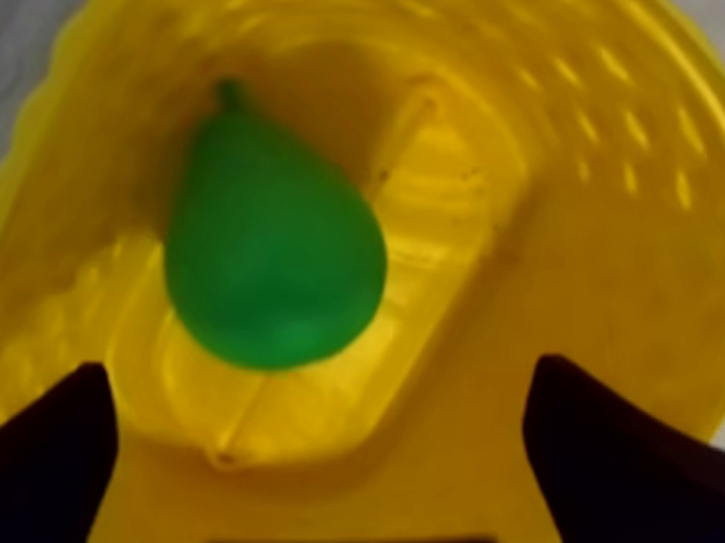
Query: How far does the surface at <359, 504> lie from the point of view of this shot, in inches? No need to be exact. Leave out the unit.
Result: 10
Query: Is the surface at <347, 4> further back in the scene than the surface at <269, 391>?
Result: No
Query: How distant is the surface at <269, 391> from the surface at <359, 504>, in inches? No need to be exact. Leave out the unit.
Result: 2
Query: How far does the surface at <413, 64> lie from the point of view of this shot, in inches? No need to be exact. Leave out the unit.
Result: 8
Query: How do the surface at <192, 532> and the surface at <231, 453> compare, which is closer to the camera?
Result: surface at <192, 532>
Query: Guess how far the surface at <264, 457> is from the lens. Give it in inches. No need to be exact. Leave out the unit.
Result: 10
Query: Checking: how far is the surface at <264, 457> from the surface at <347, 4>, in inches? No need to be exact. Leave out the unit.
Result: 7
